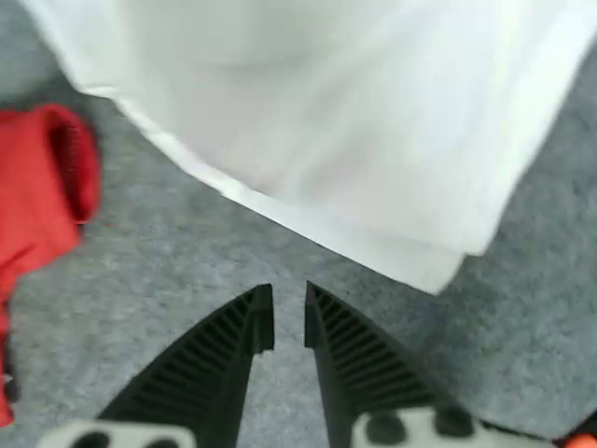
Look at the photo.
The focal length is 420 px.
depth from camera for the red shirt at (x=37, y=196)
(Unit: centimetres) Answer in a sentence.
Relative to the camera, the red shirt at (x=37, y=196) sits at a depth of 15.8 centimeters.
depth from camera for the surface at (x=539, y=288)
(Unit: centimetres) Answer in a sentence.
Relative to the camera, the surface at (x=539, y=288) sits at a depth of 19.2 centimeters.
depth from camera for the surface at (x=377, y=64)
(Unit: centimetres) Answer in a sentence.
Relative to the camera, the surface at (x=377, y=64) sits at a depth of 16.6 centimeters.
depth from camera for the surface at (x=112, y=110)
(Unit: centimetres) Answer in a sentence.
Relative to the camera, the surface at (x=112, y=110) sits at a depth of 17.5 centimeters.
